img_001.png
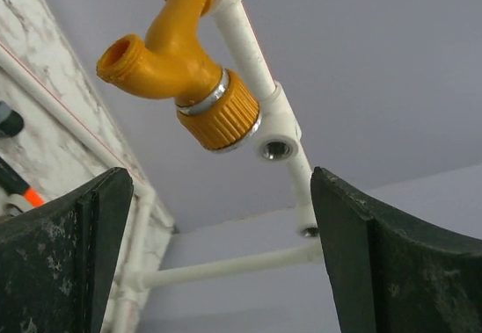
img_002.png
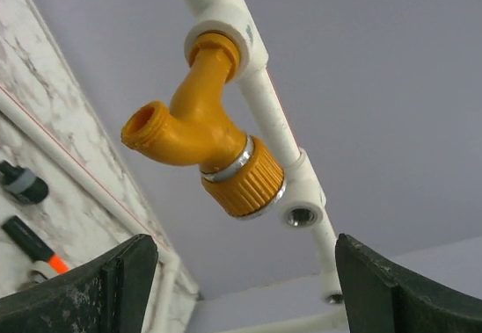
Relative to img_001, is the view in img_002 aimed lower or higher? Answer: higher
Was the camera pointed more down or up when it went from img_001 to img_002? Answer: up
